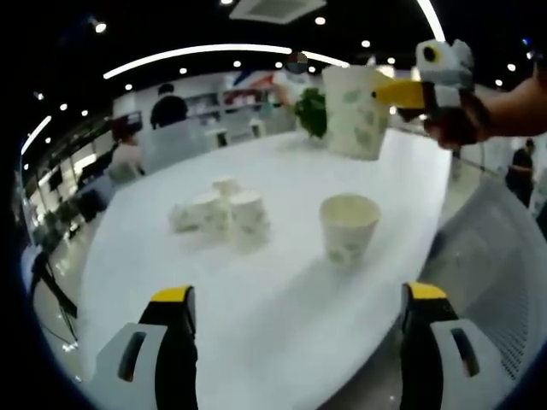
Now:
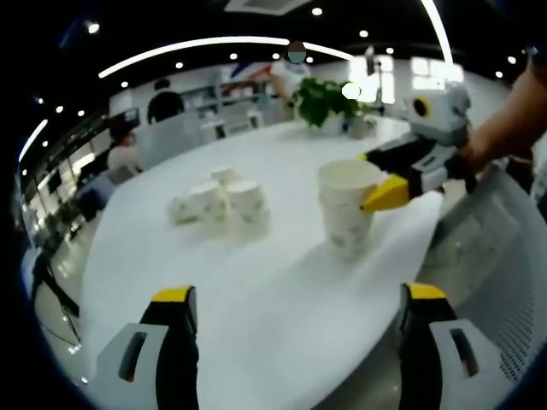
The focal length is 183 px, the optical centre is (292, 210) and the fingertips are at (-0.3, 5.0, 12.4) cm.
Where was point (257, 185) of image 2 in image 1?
[259, 197]
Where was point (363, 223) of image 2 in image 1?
[361, 239]
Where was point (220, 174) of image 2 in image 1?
[221, 185]
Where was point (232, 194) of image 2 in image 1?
[234, 205]
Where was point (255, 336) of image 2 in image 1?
[255, 343]
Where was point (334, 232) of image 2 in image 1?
[332, 249]
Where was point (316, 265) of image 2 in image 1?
[315, 278]
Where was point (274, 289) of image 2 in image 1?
[274, 300]
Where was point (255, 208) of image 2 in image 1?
[255, 220]
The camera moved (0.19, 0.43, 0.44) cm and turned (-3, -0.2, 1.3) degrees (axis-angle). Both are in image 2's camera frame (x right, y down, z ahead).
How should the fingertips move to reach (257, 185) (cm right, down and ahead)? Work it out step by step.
Same point in image 1: (259, 197)
Lens distortion: small
Without the rotation = (259, 197) rotated by (3, 0.2, -1.3) degrees = (259, 188)
Shift in y = 188 - 185 = 3 px, too small to triangulate
Depth ≈ 25.2 cm
Right of the camera = (x - centre x) × depth / focal length = (257 - 292) × 25.2 / 183 = -4.8 cm
Down from the camera = (y - centre y) × depth / focal length = (185 - 210) × 25.2 / 183 = -3.4 cm
From the fingertips = (right, down, depth) - fingertips = (-4.8, -3.4, 25.2) - (-0.3, 5.0, 12.4) = (-4.5, -8.4, 12.8) cm
Would the fingertips close on that exact spot? no
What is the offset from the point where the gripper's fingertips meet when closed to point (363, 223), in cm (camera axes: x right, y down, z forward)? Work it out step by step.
Same point in image 1: (361, 239)
Lens distortion: small
Without the rotation = (361, 239) rotated by (3, 0.2, -1.3) degrees = (362, 228)
Shift in y = 228 - 223 = 5 px, too small to triangulate
Depth ≈ 18.6 cm
Right of the camera ≈ 7.6 cm
Down from the camera ≈ 1.4 cm
From the fingertips = (right, down, depth) - fingertips = (7.6, 1.4, 18.6) - (-0.3, 5.0, 12.4) = (7.9, -3.6, 6.2) cm
Would the fingertips close on that exact spot? no
